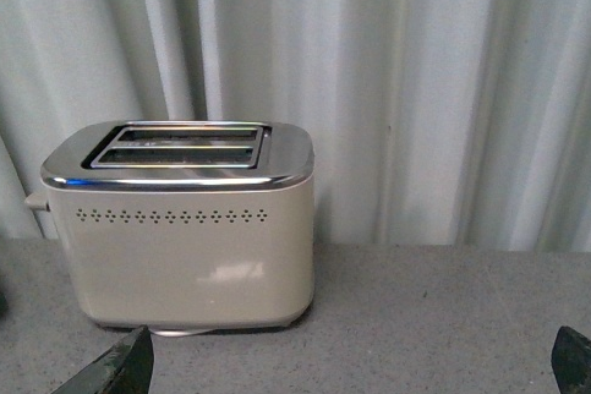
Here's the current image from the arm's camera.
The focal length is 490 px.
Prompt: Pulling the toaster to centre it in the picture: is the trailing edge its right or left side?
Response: Left

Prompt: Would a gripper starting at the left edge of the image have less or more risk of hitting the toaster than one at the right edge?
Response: More

